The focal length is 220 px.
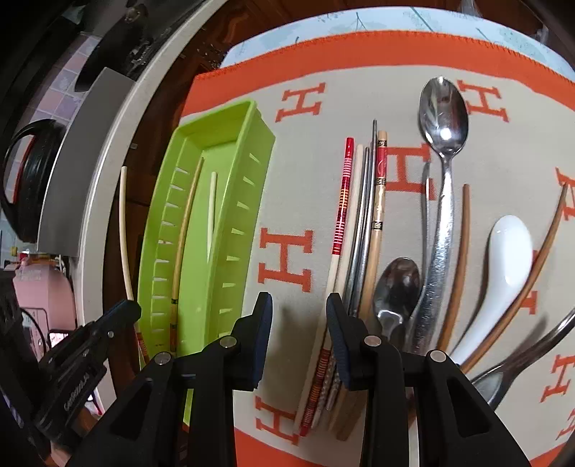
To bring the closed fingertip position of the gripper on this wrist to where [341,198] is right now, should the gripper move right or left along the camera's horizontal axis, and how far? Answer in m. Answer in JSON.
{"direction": "right", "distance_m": 0.029}

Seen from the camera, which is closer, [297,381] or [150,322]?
[297,381]

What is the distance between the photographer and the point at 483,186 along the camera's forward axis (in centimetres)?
10.8

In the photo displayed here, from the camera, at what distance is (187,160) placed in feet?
0.706

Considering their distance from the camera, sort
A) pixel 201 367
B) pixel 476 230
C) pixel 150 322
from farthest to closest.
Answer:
1. pixel 150 322
2. pixel 476 230
3. pixel 201 367

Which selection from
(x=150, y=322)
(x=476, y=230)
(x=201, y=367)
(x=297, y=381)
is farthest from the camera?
(x=150, y=322)

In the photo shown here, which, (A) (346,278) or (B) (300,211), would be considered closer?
(A) (346,278)

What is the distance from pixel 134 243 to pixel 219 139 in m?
0.248

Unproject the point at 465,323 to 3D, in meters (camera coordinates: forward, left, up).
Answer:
(0.106, -0.108, -0.049)

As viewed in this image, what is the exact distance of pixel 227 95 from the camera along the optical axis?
230 millimetres

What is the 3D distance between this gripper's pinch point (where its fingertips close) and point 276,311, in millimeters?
42

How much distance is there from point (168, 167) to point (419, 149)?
0.239 m

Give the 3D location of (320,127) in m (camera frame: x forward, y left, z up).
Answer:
(0.168, -0.019, 0.101)

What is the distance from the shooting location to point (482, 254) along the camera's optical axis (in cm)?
10.6

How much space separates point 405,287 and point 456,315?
0.139 ft

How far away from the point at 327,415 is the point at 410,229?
152 mm

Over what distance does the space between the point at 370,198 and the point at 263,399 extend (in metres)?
0.188

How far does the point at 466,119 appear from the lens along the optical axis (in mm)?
104

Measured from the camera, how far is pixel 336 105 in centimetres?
16.3

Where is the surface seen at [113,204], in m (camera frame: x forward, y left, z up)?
(0.255, 0.296, 0.068)

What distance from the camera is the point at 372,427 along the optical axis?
0.133 ft

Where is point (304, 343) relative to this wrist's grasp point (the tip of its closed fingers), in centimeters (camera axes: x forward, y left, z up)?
(2.3, -0.4, -3.5)

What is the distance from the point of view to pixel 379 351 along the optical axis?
70mm

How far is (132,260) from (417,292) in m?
0.405

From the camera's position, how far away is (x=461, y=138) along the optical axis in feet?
0.360

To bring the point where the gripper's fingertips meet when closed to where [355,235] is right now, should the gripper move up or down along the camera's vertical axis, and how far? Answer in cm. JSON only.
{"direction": "up", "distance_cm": 4.4}
